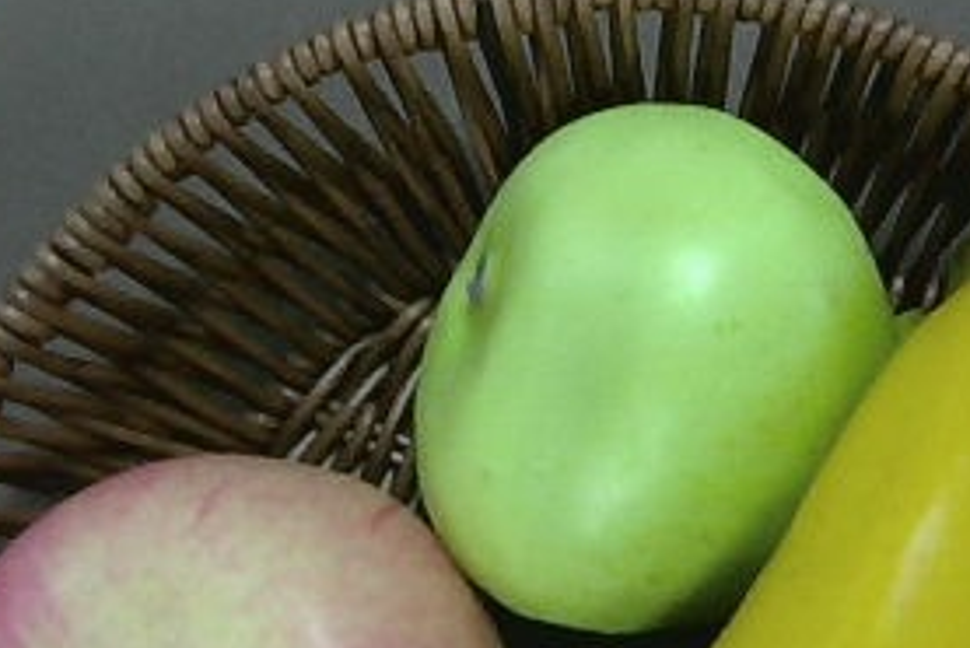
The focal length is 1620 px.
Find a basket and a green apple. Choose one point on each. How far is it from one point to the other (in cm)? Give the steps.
Basket: pixel (229, 302), depth ≈ 26.5 cm
Green apple: pixel (667, 320), depth ≈ 21.3 cm
Gap in the image plane ≈ 7.1 cm
Depth gap = 26.5 − 21.3 = 5.2 cm
Distance = √(gap in the image plane² + depth gap²) = √(7.1² + 5.2²) = 8.8 cm
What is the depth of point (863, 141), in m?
0.258
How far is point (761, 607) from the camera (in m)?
0.192
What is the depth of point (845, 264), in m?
0.222
